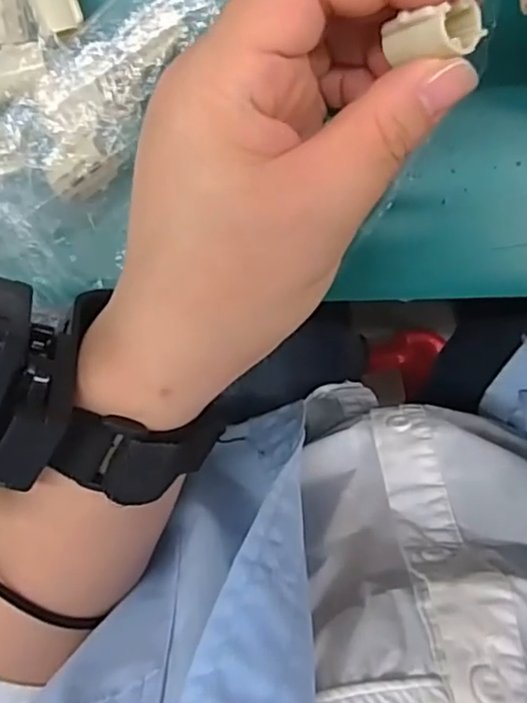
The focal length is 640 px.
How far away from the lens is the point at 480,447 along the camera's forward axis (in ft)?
0.898

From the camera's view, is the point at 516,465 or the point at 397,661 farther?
the point at 516,465

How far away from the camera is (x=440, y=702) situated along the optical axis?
0.566ft

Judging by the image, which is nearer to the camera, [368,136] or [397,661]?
[368,136]

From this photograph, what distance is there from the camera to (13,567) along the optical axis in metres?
0.214

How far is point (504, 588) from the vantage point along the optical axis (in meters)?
0.200

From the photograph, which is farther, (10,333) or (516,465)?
(516,465)

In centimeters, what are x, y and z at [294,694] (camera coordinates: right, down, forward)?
(0.8, 8.8, 17.2)

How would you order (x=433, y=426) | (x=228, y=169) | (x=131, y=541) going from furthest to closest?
1. (x=433, y=426)
2. (x=131, y=541)
3. (x=228, y=169)

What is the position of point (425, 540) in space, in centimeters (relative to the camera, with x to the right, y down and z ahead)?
(6.3, 7.3, 25.6)

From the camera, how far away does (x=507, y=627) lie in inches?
7.48

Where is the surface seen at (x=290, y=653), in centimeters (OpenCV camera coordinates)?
(0.7, 8.2, 18.1)

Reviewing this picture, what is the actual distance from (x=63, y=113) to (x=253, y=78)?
82mm

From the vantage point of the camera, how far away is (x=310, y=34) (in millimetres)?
145

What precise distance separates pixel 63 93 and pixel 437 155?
12.2cm

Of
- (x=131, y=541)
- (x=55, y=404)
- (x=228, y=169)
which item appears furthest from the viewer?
(x=131, y=541)

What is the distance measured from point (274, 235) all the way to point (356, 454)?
17.5 cm

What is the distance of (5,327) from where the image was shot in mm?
158

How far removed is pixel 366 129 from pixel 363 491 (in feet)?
0.594

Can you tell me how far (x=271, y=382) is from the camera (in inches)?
17.46

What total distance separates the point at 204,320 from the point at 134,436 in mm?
46

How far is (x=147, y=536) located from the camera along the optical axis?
0.858 ft

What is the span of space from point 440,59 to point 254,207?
0.194 feet
